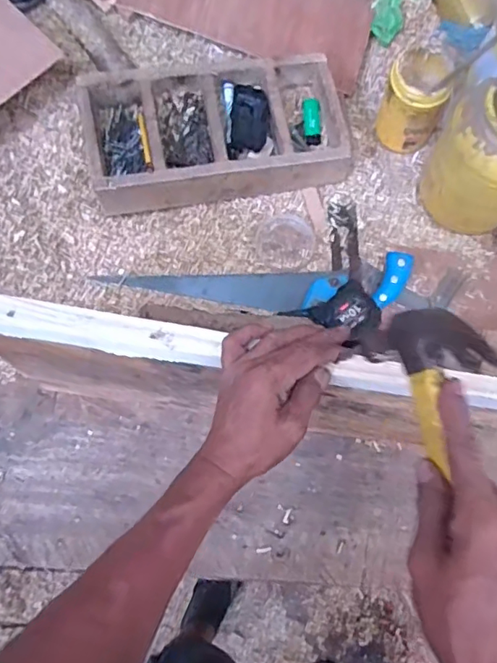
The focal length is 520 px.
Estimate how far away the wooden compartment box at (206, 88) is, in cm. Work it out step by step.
Endpoints: (84, 147), (345, 111)
Real span ≈ 39.5 cm
Apparent span = sqrt((345 - 84)^2 + (147 - 111)^2) = 263 px
Distance from the camera = focal length * real span / apparent span = 520 * 39.5 / 263 = 78.1 cm
